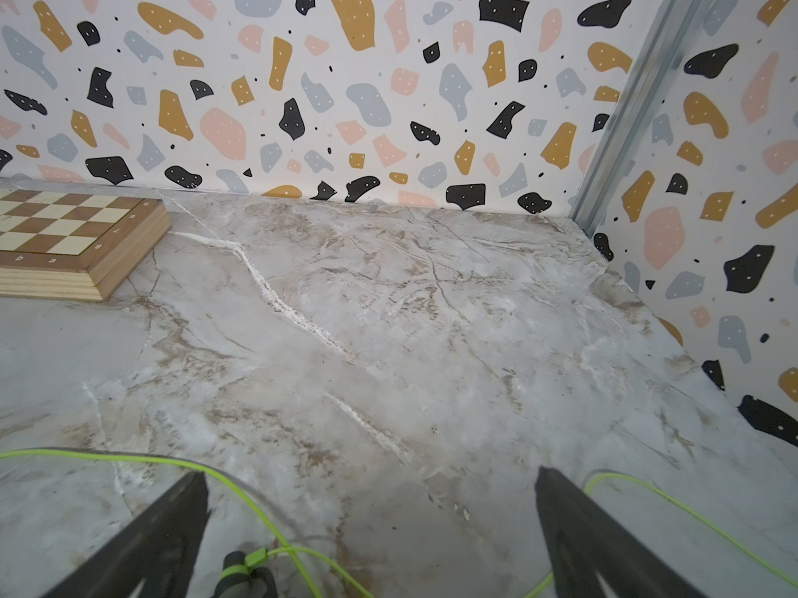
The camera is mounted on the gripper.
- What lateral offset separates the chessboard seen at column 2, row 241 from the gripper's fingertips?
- Left 30.9cm.
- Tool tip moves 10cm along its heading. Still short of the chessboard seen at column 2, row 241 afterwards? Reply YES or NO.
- YES.
